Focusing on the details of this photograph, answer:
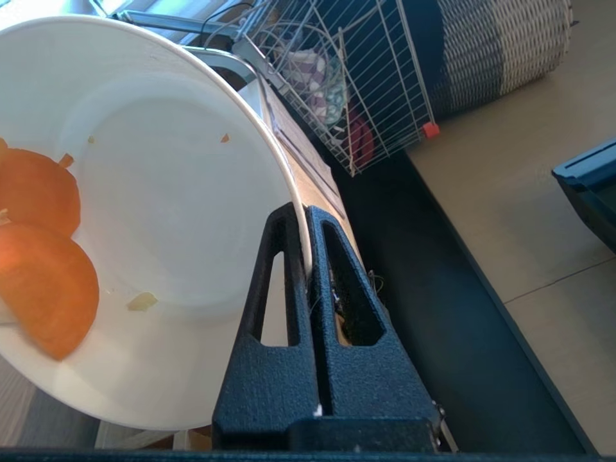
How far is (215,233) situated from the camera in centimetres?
15.3

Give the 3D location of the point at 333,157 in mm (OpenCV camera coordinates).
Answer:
(64, -197, 1114)

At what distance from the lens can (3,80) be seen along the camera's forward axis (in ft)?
0.361

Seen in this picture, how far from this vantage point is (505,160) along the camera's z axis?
0.970 m

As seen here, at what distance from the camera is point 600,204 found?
0.667 meters

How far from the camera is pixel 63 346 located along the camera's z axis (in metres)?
0.142

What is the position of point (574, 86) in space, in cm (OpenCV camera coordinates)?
(59.1, -32.3, 97.3)

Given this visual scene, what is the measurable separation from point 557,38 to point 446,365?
74.1 centimetres

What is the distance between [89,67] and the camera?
0.383 feet

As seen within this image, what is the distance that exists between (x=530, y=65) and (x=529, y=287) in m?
0.517

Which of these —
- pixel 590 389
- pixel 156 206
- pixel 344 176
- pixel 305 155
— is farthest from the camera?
pixel 344 176

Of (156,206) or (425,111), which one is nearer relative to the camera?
(156,206)

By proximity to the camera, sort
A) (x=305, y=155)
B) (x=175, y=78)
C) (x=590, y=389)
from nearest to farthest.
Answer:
(x=175, y=78), (x=590, y=389), (x=305, y=155)

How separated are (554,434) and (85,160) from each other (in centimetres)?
74.6

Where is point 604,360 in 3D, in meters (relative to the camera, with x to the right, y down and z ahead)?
(0.453, 0.199, 0.674)

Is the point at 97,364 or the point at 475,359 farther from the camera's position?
the point at 475,359

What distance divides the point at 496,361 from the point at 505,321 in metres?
0.077

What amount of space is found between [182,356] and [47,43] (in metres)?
0.113

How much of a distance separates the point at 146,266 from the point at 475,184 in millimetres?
934

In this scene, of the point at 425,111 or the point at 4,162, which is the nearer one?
the point at 4,162

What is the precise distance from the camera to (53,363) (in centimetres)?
14.1

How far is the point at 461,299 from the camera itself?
0.856 metres

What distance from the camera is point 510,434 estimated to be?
2.210 ft
